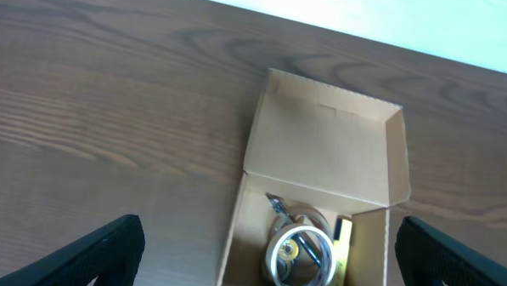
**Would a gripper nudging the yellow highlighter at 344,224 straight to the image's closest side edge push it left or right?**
Right

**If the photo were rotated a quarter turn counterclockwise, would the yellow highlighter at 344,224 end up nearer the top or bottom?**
Top

